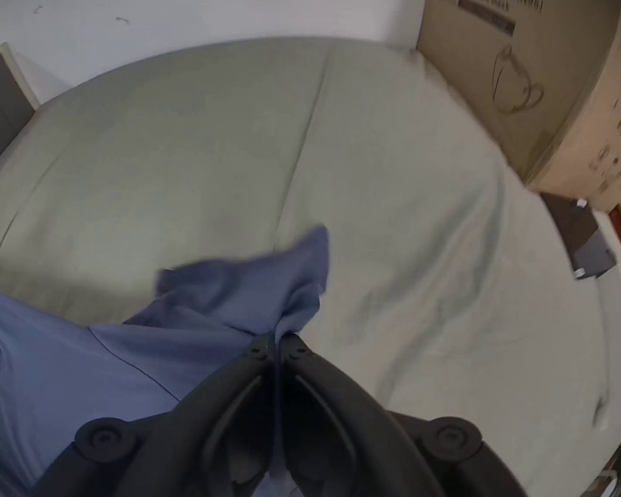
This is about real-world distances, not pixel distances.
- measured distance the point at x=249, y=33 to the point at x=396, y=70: 0.445 meters
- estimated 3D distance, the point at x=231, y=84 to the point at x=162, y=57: 0.400 meters
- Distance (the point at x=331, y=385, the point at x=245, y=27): 0.841 meters
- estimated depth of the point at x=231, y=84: 0.384 meters
